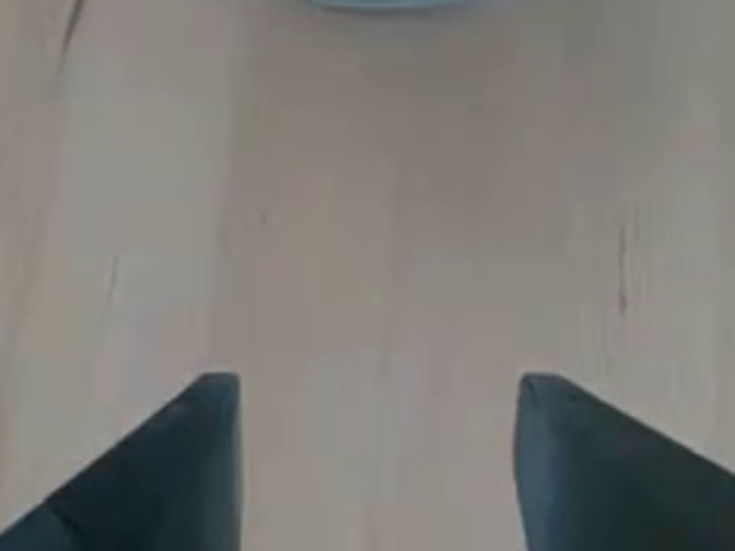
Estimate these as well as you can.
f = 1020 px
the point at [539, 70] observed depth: 31 cm.
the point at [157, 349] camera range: 27 cm.
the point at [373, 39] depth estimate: 31 cm.
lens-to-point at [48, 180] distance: 28 cm.
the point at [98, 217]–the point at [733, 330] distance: 18 cm.
